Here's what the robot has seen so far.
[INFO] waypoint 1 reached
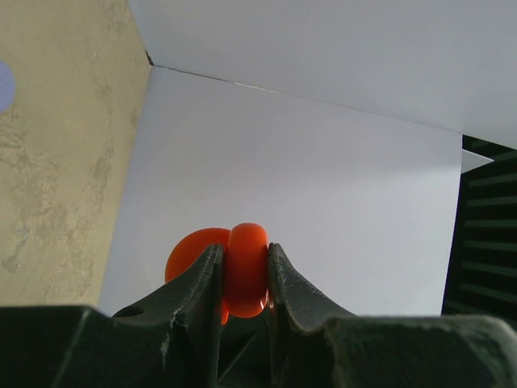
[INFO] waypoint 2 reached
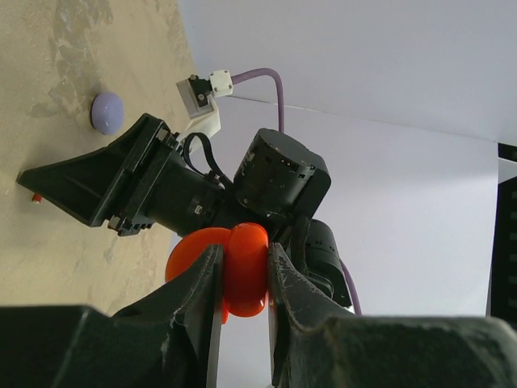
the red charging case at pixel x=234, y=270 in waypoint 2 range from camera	13.7 centimeters
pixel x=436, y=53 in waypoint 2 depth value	64.0 centimeters
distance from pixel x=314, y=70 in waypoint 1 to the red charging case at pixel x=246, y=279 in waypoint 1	70.0 centimeters
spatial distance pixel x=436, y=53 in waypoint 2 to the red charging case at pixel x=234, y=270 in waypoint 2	70.4 centimeters
